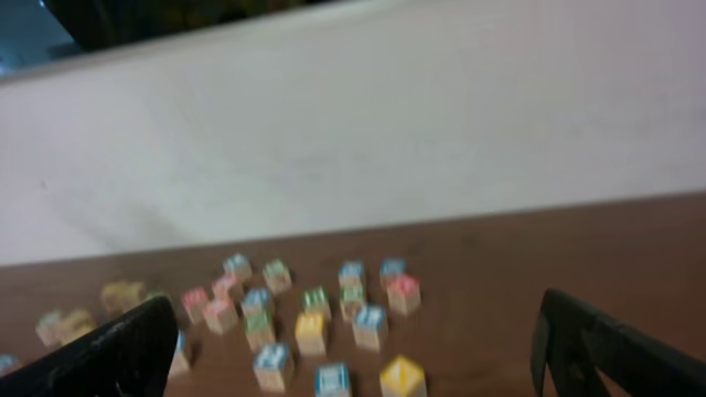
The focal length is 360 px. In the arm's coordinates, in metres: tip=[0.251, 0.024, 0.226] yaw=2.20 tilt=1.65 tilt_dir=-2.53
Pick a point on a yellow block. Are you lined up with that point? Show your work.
Yellow block: at (403, 374)
Spot straight below the gripper: below the picture
Offset right in the picture: about 0.011 m
Offset up in the picture: about 0.169 m
Picture right, in the arm's axes = (cos(yaw), sin(yaw)) = (cos(2.20), sin(2.20)) = (-0.589, 0.808)
Picture up, in the arm's axes = (-sin(yaw), cos(yaw)) = (-0.808, -0.589)
Move = offset right * picture right + offset up * picture up = 0.011 * (-0.589, 0.808) + 0.169 * (-0.808, -0.589) = (-0.143, -0.091) m
New position = tip + move = (0.251, 0.024) + (-0.143, -0.091) = (0.108, -0.067) m
Length of the move = sqrt((-0.143)^2 + (-0.091)^2) = 0.169 m
Lined up (within 0.02 m)? 0.169 >= 0.02, so no
